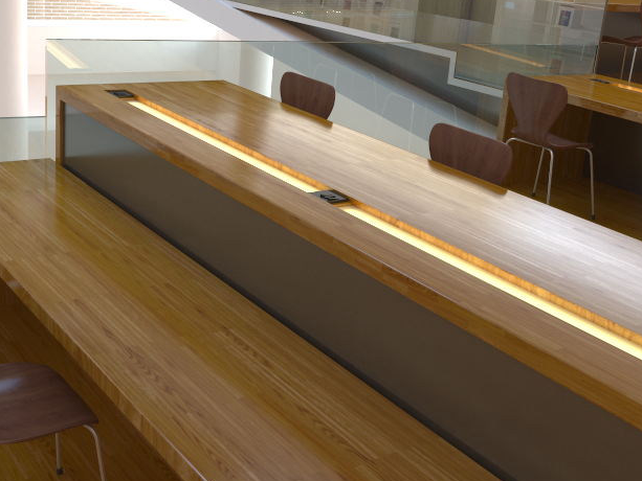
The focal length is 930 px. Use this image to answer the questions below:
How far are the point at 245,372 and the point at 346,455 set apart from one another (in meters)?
0.40

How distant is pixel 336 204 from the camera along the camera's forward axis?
8.40 feet

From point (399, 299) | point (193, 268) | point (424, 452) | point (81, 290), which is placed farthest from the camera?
point (193, 268)

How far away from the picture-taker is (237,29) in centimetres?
795

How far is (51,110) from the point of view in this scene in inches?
150

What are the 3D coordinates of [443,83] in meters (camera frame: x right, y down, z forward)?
(0.64, -0.82, 4.81)

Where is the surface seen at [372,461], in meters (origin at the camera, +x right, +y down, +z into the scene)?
(0.11, 0.45, 1.92)

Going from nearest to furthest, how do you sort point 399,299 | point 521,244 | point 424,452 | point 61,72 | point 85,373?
point 424,452
point 399,299
point 521,244
point 85,373
point 61,72

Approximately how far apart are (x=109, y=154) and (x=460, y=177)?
1295 millimetres

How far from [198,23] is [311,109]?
1291 centimetres

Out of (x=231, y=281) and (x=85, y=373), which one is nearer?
(x=231, y=281)

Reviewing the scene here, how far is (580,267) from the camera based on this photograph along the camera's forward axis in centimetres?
220

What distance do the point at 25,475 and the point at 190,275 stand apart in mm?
763

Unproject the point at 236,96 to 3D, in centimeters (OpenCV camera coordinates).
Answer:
(-35, -59, 379)

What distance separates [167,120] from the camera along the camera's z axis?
11.1 ft

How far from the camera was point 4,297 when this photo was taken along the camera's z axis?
387cm

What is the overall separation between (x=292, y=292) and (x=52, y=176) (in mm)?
1522

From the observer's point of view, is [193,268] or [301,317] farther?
[193,268]

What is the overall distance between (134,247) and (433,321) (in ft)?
4.12

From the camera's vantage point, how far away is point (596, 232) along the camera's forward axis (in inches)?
97.2

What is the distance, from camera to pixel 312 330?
2421 mm

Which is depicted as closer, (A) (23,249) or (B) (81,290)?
(B) (81,290)

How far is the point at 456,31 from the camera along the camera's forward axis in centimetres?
613
